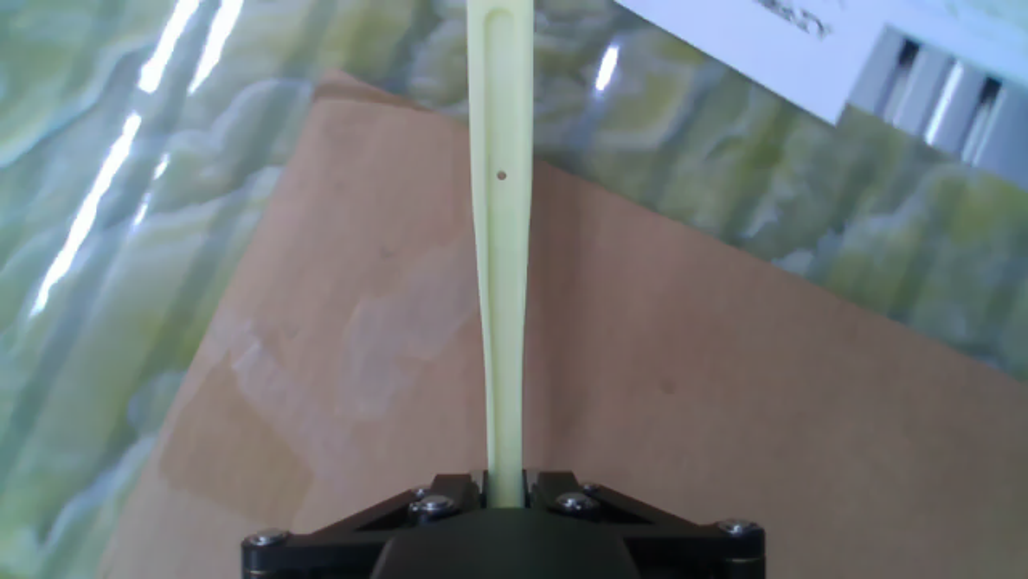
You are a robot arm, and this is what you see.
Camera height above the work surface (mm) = 320
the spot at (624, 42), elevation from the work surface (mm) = 0
